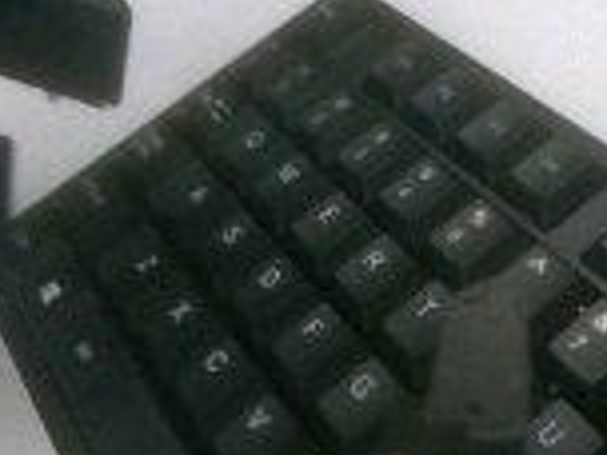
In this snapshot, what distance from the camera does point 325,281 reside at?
18.8 cm

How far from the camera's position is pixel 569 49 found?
23.2cm

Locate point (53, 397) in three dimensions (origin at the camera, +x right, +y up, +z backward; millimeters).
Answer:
(-52, -37, -203)

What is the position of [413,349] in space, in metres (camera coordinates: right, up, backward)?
(0.021, -0.023, -0.162)

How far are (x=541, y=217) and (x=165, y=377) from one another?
0.084 metres

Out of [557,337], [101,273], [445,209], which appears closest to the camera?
[557,337]

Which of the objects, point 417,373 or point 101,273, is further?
point 101,273

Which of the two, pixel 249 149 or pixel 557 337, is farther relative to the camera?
pixel 249 149

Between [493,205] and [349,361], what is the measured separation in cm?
4.4

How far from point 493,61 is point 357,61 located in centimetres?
3.9

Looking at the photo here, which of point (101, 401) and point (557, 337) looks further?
point (101, 401)

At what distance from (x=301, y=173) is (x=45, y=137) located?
12.0cm

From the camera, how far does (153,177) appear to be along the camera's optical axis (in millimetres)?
231

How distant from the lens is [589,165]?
0.172 m

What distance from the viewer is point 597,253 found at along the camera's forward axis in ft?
0.521

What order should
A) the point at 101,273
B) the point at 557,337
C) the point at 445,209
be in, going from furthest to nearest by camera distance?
the point at 101,273, the point at 445,209, the point at 557,337

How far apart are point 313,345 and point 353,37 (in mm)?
101

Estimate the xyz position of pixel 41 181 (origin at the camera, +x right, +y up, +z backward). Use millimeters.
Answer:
(-74, 13, -282)

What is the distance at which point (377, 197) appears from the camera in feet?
0.650

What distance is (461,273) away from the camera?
0.170m

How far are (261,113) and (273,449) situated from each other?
101mm

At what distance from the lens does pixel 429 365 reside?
161 mm

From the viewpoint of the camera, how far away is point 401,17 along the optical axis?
0.775 feet
